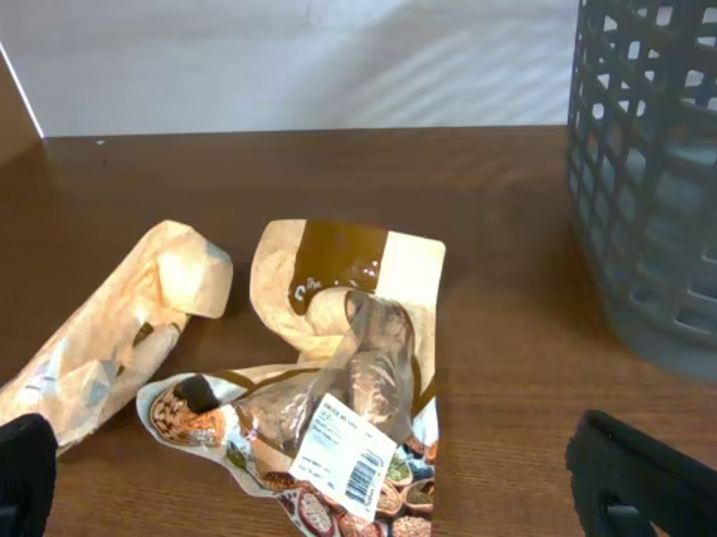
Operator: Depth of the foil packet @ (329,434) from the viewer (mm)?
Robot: 220mm.
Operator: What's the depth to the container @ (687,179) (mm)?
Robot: 227mm.
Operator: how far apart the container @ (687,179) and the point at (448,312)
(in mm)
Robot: 162mm.
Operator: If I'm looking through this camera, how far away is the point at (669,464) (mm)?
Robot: 76mm.
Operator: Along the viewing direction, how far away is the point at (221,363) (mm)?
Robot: 315mm.
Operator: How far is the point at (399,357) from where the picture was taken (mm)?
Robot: 277mm.
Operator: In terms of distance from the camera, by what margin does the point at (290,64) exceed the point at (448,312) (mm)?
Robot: 230mm.
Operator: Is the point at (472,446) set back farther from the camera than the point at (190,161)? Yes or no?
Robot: No.
